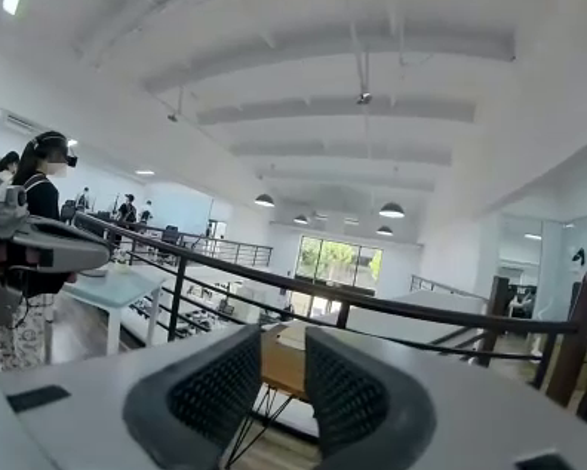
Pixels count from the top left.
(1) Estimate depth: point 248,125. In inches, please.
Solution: around 178.1 in
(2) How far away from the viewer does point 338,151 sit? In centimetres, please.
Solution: around 484.6 cm
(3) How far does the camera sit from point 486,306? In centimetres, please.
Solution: around 213.0 cm
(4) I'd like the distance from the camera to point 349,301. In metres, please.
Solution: around 1.308 m
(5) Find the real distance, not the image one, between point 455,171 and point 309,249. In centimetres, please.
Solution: around 412.2 cm
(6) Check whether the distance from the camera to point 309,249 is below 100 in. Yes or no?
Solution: no
